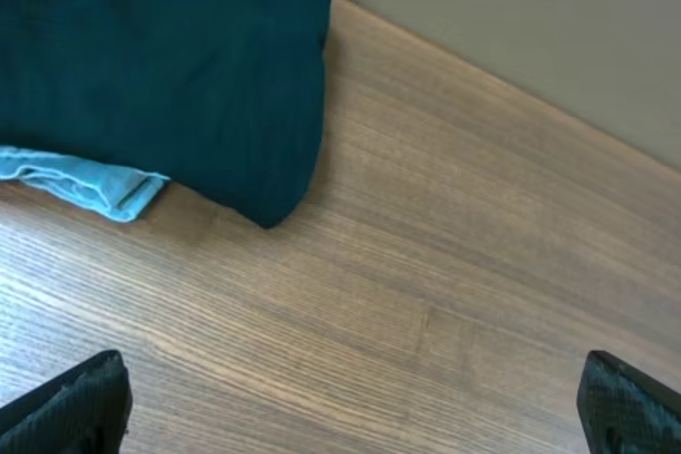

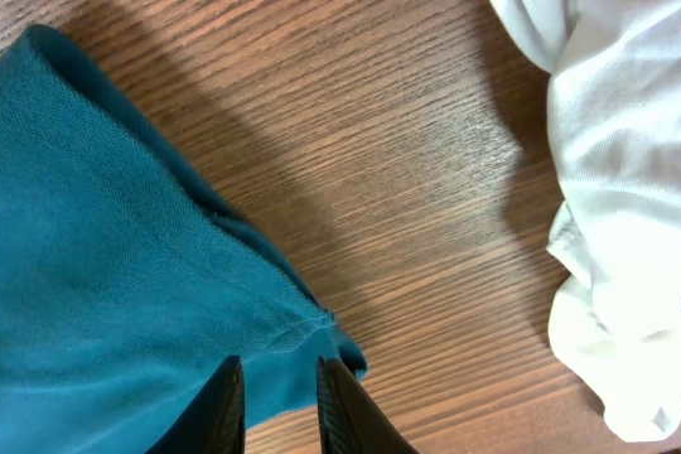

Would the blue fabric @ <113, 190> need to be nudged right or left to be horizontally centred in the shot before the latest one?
right
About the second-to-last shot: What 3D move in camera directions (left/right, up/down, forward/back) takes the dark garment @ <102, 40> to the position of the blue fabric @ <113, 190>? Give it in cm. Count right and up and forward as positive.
(1.1, -8.9, -0.9)
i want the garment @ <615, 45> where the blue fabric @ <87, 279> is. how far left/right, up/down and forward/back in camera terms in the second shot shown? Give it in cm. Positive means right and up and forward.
(-16.5, -6.9, 5.1)
